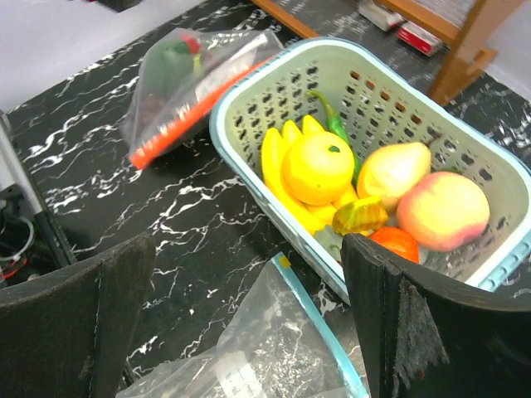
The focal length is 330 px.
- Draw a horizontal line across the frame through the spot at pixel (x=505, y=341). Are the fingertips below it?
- No
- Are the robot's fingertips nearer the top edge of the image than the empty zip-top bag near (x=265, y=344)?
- Yes
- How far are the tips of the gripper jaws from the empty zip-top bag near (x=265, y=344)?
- About 29.5 cm
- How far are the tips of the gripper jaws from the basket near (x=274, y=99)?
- About 27.0 cm
